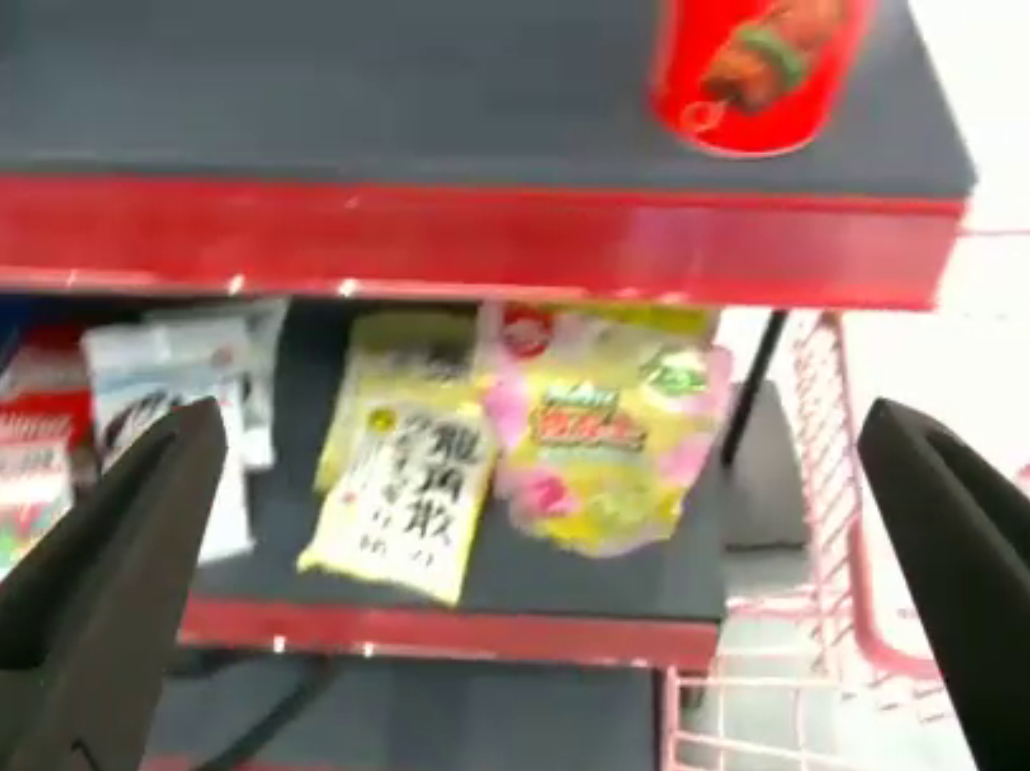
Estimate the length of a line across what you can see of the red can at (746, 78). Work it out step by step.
Actual span ≈ 6.3 cm
Endpoints: (655, 78), (846, 78)
Span in pixels = 846 − 655 = 191 px
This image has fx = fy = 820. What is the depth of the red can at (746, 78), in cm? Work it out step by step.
Distance from the camera = focal length × actual span / span in pixels = 820 × 6.3 / 191 = 27.0 cm
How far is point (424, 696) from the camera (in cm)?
101.4
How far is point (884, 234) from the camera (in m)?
0.290
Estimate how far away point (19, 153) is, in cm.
29.8
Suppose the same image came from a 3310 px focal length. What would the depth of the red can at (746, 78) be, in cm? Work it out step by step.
Distance from the camera = focal length × actual span / span in pixels = 3310 × 6.3 / 191 = 109.2 cm
